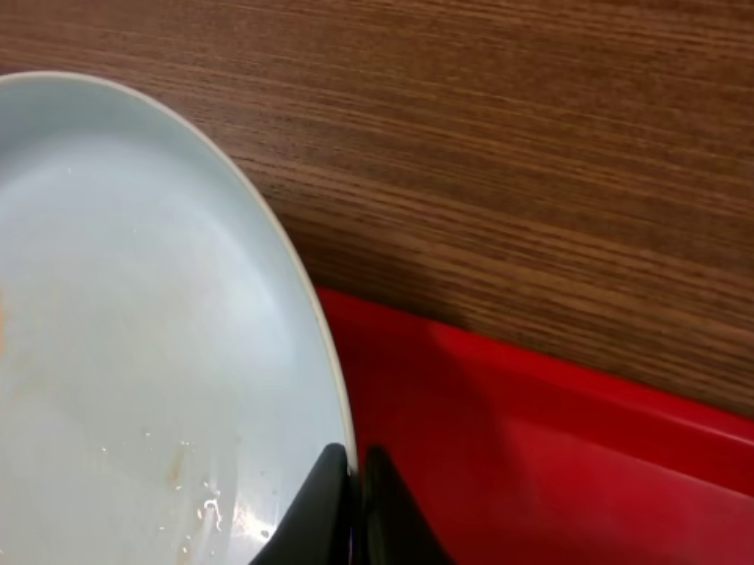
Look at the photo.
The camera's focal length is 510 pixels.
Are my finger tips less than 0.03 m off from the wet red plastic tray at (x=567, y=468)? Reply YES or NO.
NO
